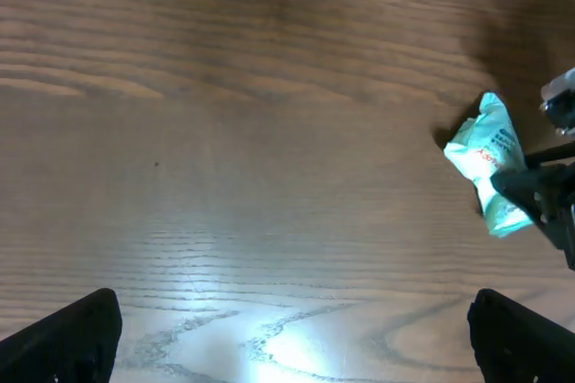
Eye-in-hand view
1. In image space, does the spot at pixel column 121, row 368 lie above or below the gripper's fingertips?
below
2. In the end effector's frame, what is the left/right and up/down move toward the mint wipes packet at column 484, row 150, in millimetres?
167 mm to the right and 40 mm down
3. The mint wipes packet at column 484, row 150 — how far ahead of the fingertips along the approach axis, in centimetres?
22.4 cm
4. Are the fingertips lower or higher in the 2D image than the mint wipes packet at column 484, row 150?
lower
